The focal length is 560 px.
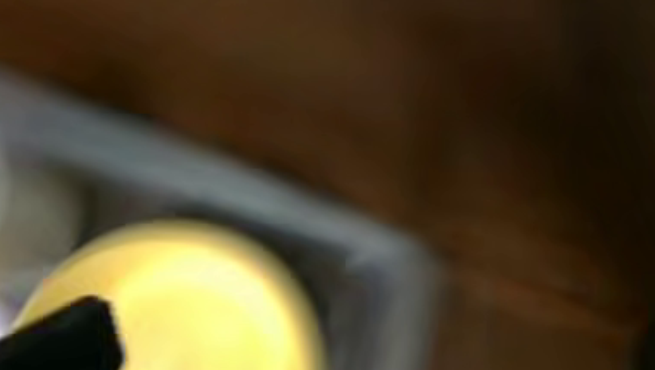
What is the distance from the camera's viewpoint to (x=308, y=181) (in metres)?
0.296

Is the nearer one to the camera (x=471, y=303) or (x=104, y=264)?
(x=104, y=264)

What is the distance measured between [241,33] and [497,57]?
143mm

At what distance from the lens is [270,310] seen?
244 millimetres

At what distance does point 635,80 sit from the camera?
0.298m

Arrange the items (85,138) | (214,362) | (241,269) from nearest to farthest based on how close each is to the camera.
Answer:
(85,138)
(241,269)
(214,362)

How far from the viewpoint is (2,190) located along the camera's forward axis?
22.3 centimetres

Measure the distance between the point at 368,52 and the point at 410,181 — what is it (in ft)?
0.245

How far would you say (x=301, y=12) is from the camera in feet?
1.006

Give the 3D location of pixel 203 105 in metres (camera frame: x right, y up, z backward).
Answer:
(-0.065, 0.043, -0.302)

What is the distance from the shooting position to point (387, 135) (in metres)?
0.298

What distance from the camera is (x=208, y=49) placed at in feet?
1.003

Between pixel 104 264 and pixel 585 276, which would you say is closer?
pixel 104 264

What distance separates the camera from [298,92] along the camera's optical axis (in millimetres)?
302

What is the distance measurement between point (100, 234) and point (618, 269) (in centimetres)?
26.9

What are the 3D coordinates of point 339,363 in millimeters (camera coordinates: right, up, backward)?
(7, -89, -285)

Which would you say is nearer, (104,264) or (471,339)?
(104,264)

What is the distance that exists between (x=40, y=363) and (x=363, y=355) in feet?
0.718

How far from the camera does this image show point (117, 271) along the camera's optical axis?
0.254m

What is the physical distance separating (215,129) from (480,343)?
0.176 metres

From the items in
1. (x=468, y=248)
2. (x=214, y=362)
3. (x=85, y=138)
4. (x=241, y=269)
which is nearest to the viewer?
(x=85, y=138)

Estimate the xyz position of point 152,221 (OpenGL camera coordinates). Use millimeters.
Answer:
(-89, -18, -295)

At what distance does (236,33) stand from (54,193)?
124 mm
